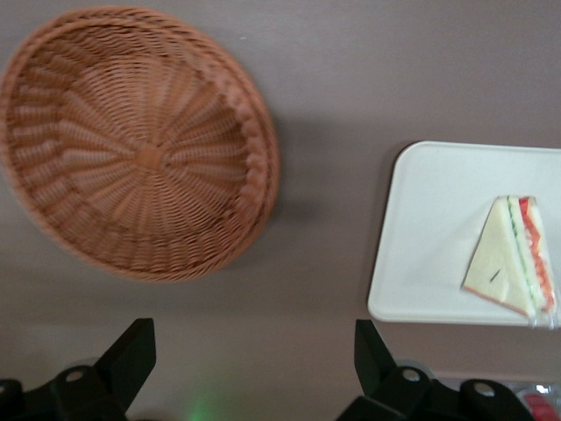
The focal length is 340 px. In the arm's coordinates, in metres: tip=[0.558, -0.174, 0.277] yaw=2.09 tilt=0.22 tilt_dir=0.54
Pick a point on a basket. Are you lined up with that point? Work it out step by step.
Basket: at (136, 145)
Where the gripper would land: (268, 186)
Error right in the picture ≈ -0.153 m
Error up in the picture ≈ 0.039 m
Picture right, in the arm's axes = (cos(yaw), sin(yaw)) = (cos(2.09), sin(2.09)) = (-0.496, 0.868)
Picture up, in the arm's axes = (-sin(yaw), cos(yaw)) = (-0.868, -0.496)
Move = error right × picture right + error up × picture up = -0.153 × (-0.496, 0.868) + 0.039 × (-0.868, -0.496) = (0.042, -0.152) m
Target = tip + move = (0.558, -0.174) + (0.042, -0.152) = (0.600, -0.326) m
Distance to move = √(0.042² + (-0.152)²) = 0.158 m
Lined up (within 0.02 m)? 0.158 ≥ 0.02, so no
